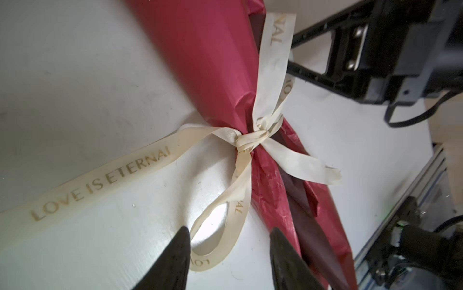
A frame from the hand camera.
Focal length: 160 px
Suppose the cream printed ribbon at pixel (90, 188) gets nudged to the left in the picture; would it end up more centred? -> No
If the camera pans right, does the cream printed ribbon at pixel (90, 188) leave the frame earlier or later than whatever is at the centre right now? -> Earlier
